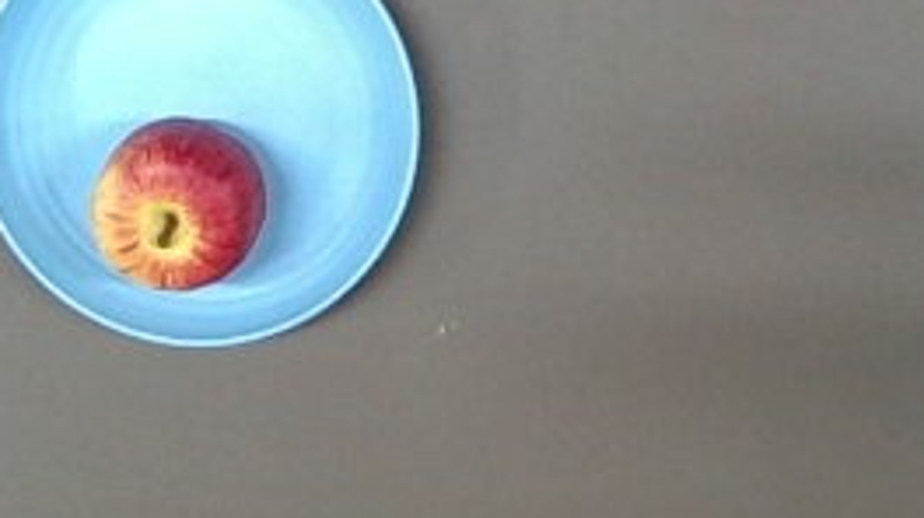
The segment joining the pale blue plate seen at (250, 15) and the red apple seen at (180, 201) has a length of 9.5 cm.
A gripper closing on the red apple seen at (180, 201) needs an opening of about 7.0 cm.
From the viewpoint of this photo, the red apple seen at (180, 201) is 56.3 cm away.
